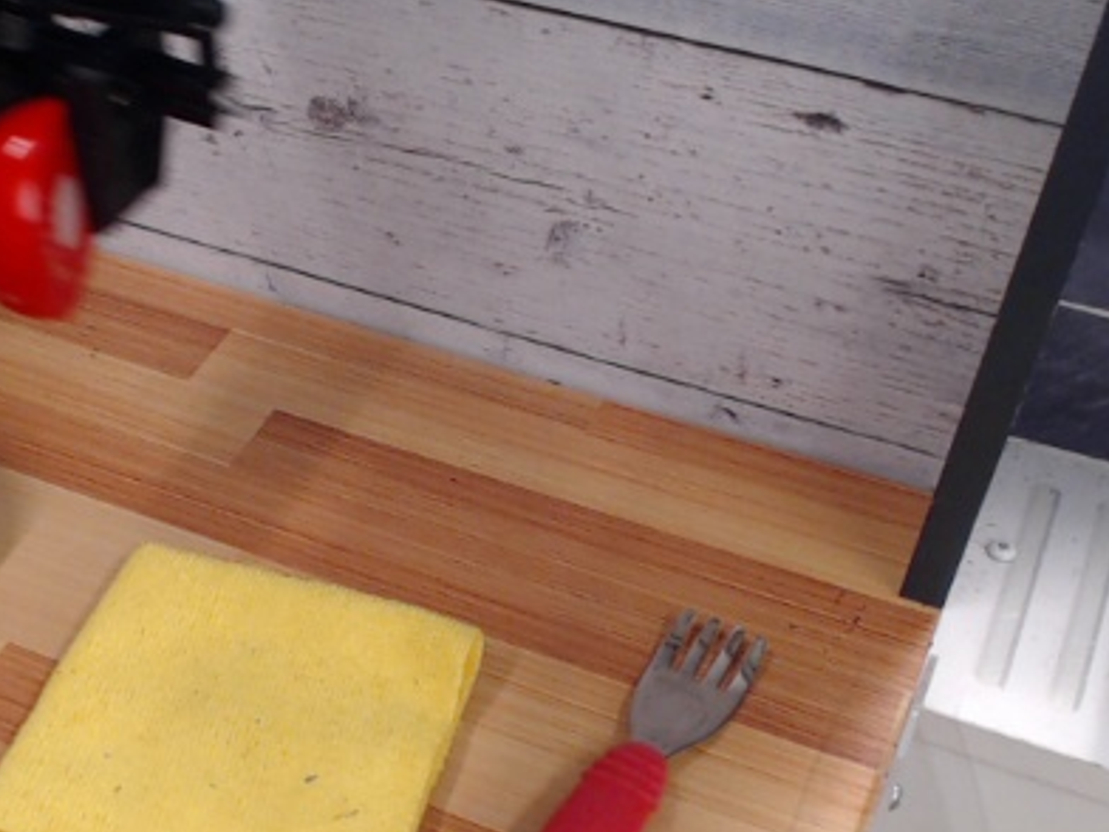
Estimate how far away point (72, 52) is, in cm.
42.6
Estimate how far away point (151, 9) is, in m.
0.40
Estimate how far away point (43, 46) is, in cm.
42.9
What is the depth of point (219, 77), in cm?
41.3
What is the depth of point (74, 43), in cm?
42.8
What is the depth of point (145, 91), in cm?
42.0
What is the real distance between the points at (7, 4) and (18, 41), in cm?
2.0
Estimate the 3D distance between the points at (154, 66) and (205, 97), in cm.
1.8
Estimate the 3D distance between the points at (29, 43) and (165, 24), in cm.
4.9
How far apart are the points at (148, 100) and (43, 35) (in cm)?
3.5
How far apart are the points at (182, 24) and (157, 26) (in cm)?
0.7
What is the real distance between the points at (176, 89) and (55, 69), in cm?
3.8
